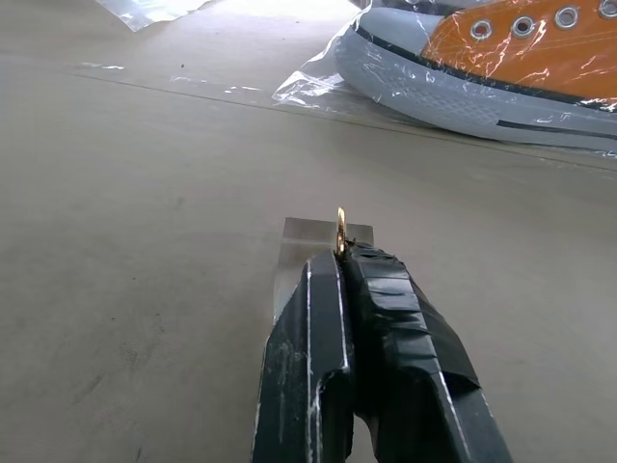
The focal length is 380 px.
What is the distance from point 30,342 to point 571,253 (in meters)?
0.189

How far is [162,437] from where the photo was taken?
0.094 meters

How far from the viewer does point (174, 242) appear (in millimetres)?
141

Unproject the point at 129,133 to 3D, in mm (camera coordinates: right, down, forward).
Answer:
(-90, -52, 197)

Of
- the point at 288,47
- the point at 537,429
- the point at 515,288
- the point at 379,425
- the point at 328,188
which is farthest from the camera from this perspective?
the point at 288,47

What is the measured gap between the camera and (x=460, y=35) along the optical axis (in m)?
0.172

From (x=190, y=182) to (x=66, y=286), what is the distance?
0.214ft

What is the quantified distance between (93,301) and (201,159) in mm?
85

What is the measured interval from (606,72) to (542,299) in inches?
4.40

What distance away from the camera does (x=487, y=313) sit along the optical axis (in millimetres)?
122

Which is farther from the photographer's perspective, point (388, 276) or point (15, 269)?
point (15, 269)

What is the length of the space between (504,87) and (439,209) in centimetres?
6.7

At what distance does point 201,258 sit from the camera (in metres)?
0.136

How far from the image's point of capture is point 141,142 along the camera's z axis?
0.627 ft

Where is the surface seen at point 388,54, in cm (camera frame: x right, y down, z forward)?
(4.2, -8.6, 18.3)

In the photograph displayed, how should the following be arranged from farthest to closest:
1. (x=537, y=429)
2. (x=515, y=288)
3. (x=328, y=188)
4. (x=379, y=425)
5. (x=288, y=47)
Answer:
(x=288, y=47)
(x=328, y=188)
(x=515, y=288)
(x=537, y=429)
(x=379, y=425)

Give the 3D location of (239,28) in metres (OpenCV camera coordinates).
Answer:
(-0.054, -0.176, 0.325)

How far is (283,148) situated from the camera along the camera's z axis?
0.631ft

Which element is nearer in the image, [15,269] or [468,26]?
[15,269]

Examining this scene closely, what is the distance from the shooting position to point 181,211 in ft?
0.504

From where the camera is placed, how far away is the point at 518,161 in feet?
0.635

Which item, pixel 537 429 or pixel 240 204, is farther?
pixel 240 204

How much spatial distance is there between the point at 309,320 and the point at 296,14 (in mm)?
370
